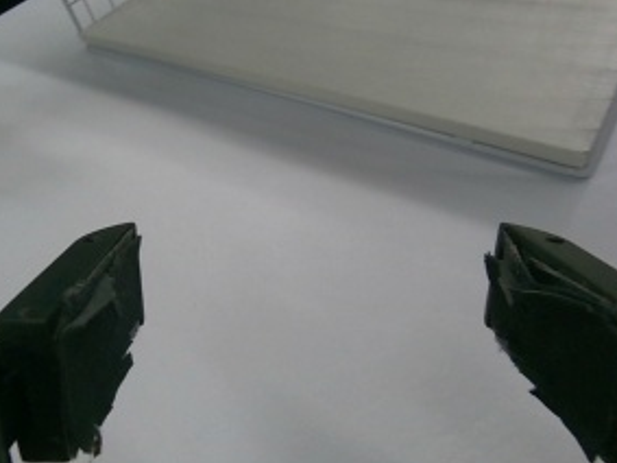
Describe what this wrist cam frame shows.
Two dark, ragged-edged gripper fingers sit apart over a mostly bare white surface, with a flat beige board in a thin light-coloured frame at the top.
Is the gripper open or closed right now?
The gripper is open.
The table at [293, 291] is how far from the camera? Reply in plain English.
In camera coordinates, the table at [293, 291] has a depth of 216 mm.
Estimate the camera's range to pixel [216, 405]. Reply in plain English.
The photo places pixel [216, 405] at a depth of 187 mm.
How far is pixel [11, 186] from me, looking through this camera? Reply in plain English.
Pixel [11, 186] sits 290 mm from the camera.
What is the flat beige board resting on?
It's resting on the white surface, in a thin light-coloured frame.
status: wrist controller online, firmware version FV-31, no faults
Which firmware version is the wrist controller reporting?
It's reporting firmware version FV-31.
